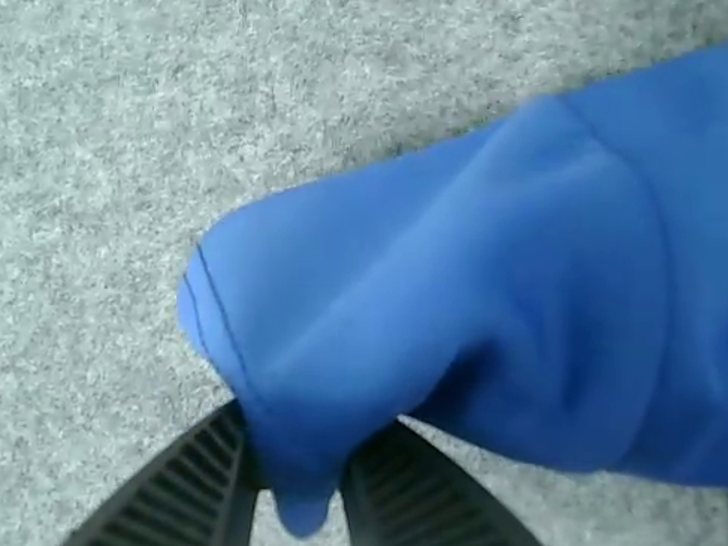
Distance of pixel (398, 476) from the lens in inches? Return JSON.
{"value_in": 4.1}
Give me the range from the camera to pixel (260, 536). Answer in inches. Return JSON.
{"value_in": 7.8}
What depth would a depth sensor at the camera report for pixel (211, 111) in inches? Return JSON.
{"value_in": 8.5}
For this image, is the camera closer to pixel (56, 118) or not, when compared with pixel (582, 328)? Return JSON.
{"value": false}
